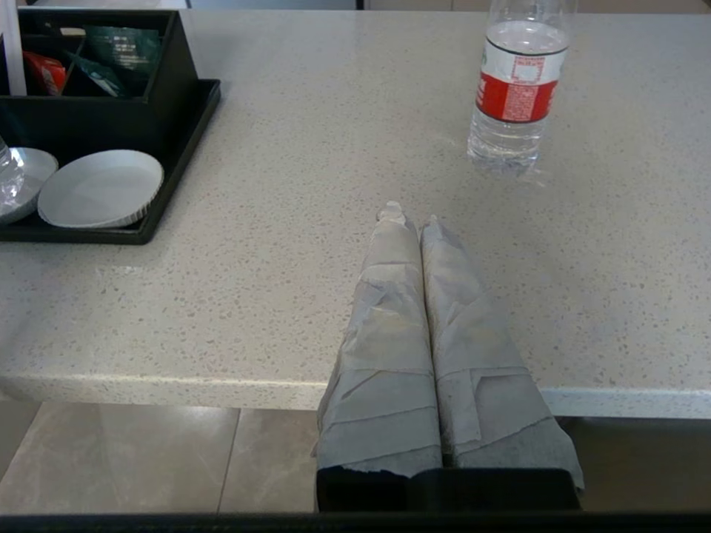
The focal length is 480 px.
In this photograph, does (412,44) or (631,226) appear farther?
(412,44)

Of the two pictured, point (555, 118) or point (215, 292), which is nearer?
point (215, 292)

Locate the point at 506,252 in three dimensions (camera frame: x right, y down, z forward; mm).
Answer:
(122, -12, 380)

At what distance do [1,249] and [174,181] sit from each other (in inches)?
5.79

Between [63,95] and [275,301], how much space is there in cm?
29.8

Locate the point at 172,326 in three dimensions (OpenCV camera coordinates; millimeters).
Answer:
(-131, 43, 345)

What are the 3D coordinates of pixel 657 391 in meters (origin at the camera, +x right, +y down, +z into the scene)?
(0.198, 0.082, 0.301)

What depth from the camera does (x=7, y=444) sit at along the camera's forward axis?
109.3 cm

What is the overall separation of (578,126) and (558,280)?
0.21m

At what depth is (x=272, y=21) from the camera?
0.66 metres

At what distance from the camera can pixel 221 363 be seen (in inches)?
12.82

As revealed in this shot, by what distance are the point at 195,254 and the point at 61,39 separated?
10.82 inches

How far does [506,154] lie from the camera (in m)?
0.43

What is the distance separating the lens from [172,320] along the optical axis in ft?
1.15

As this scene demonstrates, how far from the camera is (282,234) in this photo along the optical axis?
400 millimetres

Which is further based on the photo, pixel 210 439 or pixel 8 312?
pixel 210 439

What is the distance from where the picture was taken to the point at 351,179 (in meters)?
0.44

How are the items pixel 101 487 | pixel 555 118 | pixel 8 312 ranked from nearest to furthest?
pixel 8 312
pixel 555 118
pixel 101 487

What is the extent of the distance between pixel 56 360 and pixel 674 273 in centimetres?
45.9

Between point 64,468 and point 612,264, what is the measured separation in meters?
1.22

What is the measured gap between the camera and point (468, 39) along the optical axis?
0.60 m

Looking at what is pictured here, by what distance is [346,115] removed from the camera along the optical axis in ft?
1.66

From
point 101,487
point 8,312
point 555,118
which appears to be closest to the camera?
point 8,312
